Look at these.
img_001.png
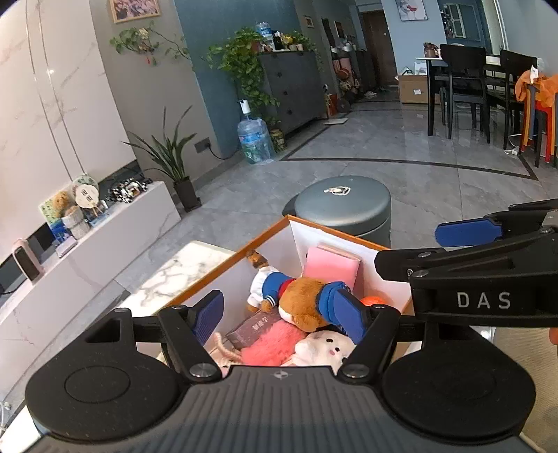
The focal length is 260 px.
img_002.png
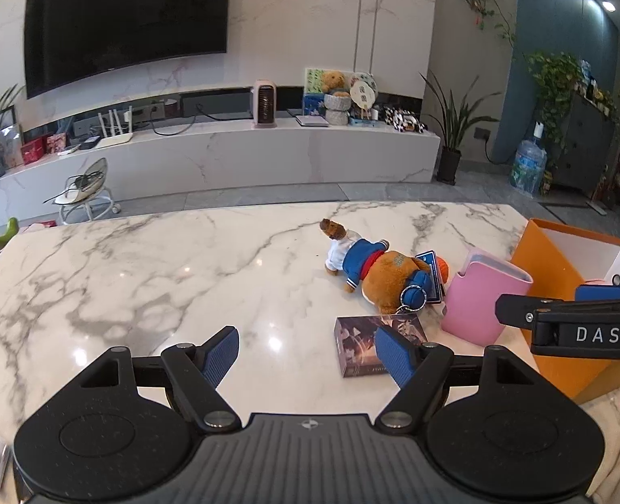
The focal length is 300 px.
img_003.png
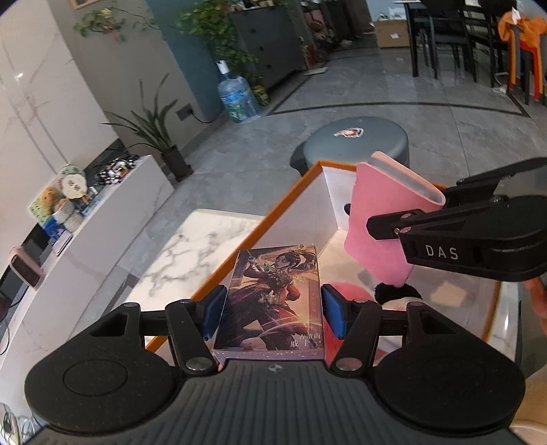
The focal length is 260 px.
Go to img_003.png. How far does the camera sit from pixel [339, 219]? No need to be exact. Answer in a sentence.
Measured from the camera, pixel [339, 219] is 0.3 m away.

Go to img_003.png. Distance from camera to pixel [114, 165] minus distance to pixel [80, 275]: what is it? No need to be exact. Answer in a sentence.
Along the depth axis, pixel [114, 165] lies beyond pixel [80, 275] by 0.2 m.

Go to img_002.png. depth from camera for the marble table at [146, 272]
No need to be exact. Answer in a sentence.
In camera coordinates, the marble table at [146, 272] has a depth of 0.4 m.

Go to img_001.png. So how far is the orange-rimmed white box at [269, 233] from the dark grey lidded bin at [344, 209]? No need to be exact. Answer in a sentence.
Measured point to point, the orange-rimmed white box at [269, 233] and the dark grey lidded bin at [344, 209] are 0.3 m apart.

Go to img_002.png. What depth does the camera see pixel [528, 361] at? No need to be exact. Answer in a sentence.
The image puts pixel [528, 361] at a depth of 0.3 m.

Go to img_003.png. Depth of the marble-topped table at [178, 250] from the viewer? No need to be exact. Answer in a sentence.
The marble-topped table at [178, 250] is at a depth of 0.4 m.

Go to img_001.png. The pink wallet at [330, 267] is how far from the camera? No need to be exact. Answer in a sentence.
The depth of the pink wallet at [330, 267] is 0.3 m.

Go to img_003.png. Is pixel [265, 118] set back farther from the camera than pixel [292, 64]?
no

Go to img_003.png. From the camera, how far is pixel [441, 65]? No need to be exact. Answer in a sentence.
Pixel [441, 65] lies at roughly 1.8 m from the camera.

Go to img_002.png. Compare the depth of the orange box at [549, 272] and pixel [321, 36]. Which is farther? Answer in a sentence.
Of the orange box at [549, 272] and pixel [321, 36], the one with the larger depth is pixel [321, 36].

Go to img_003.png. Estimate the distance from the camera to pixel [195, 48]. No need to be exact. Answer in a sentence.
The depth at pixel [195, 48] is 1.7 m.

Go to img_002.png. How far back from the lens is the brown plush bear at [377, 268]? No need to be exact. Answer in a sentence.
Looking through the camera, the brown plush bear at [377, 268] is about 0.3 m away.

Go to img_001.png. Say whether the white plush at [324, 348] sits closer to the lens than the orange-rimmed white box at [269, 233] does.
yes

